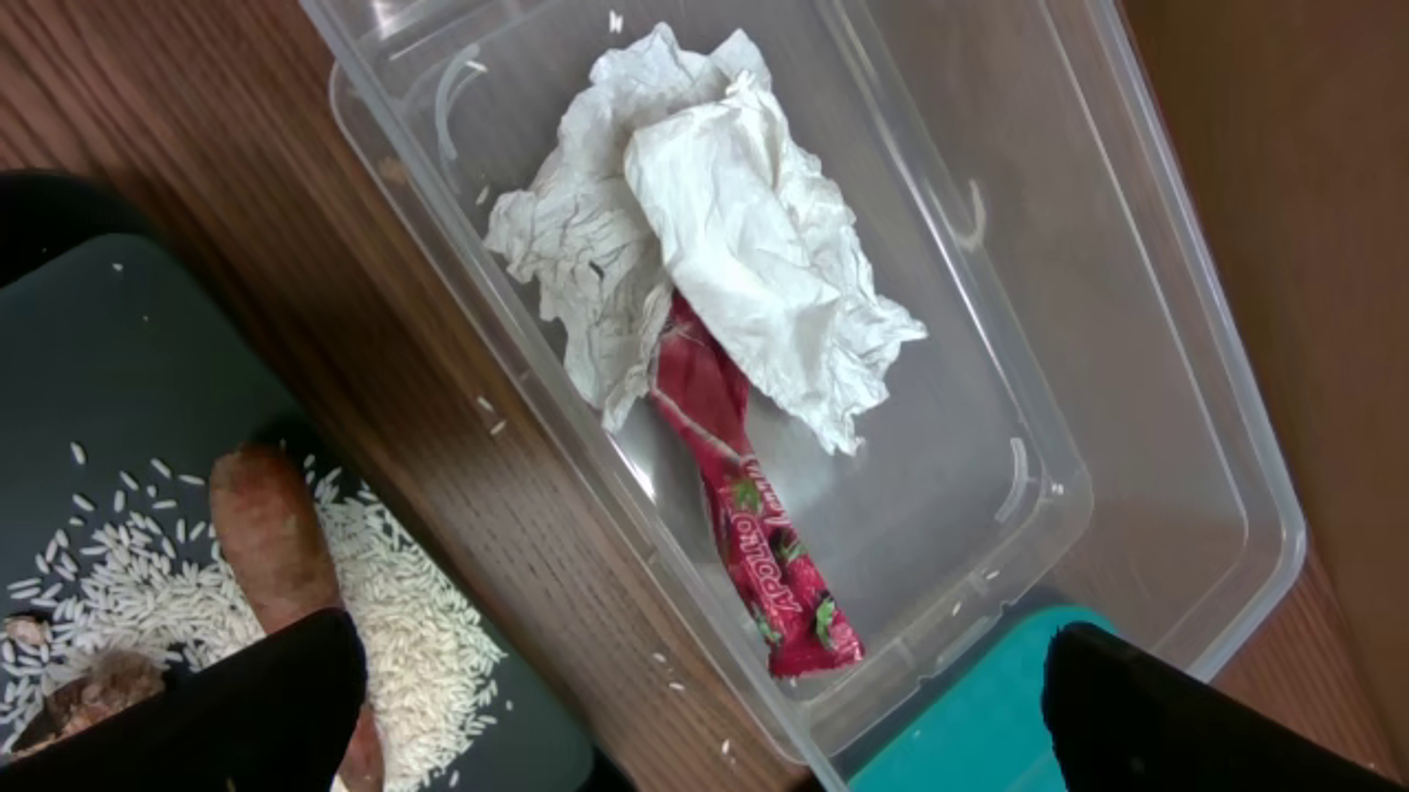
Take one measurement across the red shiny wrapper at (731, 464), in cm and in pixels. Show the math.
Physical size ≈ 12.3 cm
Opposite edges: (670, 322), (821, 669)
Size in pixels = √((821 − 670)² + (669 − 322)²) = 378 px
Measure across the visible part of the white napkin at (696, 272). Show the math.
Physical size ≈ 11.0 cm
Opposite edges: (566, 350), (837, 189)
Size in pixels = √((837 − 566)² + (350 − 189)²) = 315 px
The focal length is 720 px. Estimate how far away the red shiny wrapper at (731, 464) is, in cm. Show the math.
Depth = focal length × physical size / size in pixels = 720 × 12.3 / 378 = 23.4 cm
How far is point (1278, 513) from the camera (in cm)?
24.2
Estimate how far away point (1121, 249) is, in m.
0.238
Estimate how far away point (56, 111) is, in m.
0.203
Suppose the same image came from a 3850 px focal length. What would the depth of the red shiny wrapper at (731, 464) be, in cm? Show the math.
Depth = focal length × physical size / size in pixels = 3850 × 12.3 / 378 = 125.3 cm
